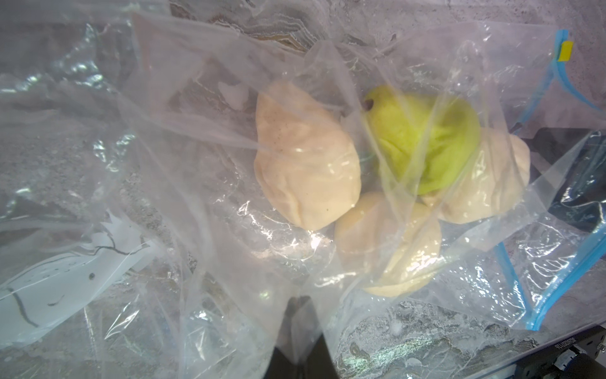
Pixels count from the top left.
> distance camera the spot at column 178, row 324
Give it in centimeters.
18.3 centimeters
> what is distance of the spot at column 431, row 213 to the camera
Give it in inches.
5.9 inches
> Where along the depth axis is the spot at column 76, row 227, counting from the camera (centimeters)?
14.7 centimeters
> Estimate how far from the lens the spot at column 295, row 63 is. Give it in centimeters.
15.6 centimeters
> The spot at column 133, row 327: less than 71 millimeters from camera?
No
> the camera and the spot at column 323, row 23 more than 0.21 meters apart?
No
